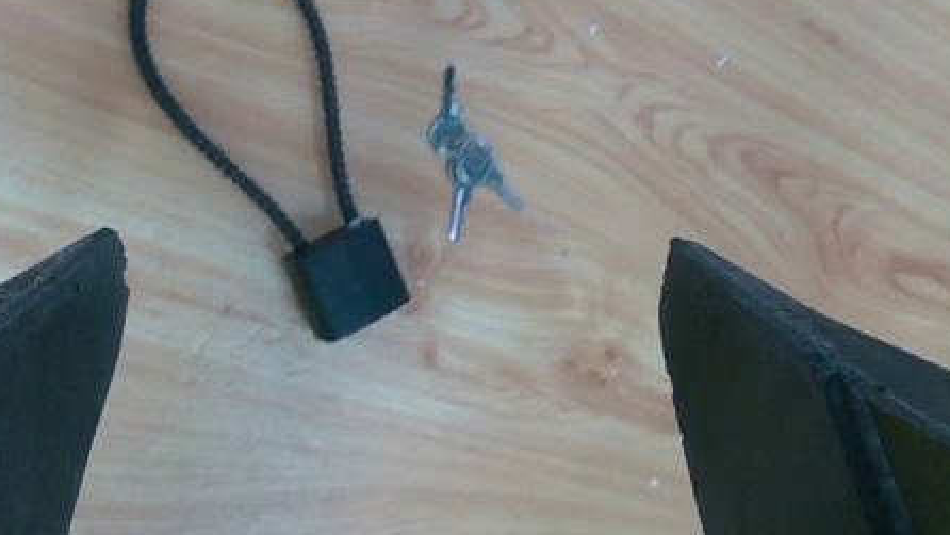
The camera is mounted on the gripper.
Q: For alignment with the keys at (463, 154), is a rightward move of the end effector required? (Y/N)
A: Y
Q: how far till the fingertips are even with the keys at (463, 154)
(Unit: centimeters) Leave out the unit.
A: 13.1
